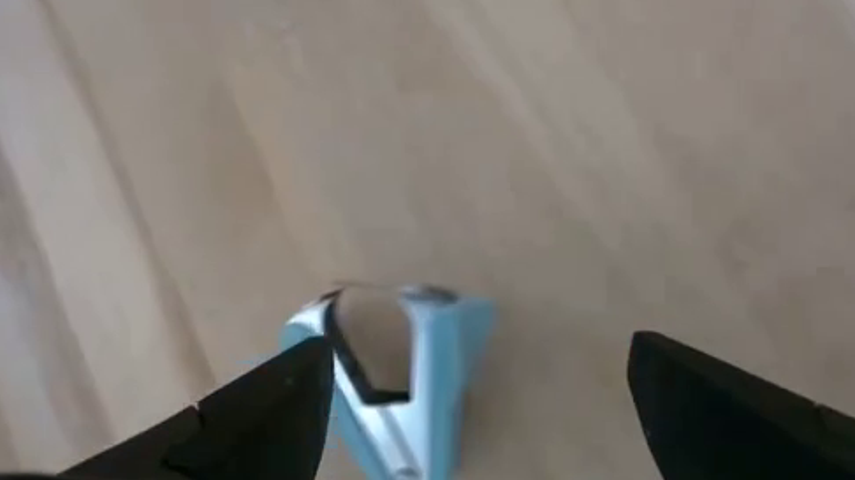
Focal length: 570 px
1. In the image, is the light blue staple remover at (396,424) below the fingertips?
yes
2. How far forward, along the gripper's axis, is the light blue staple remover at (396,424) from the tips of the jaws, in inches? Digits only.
0.6
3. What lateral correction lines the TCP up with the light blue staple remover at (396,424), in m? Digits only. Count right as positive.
-0.017
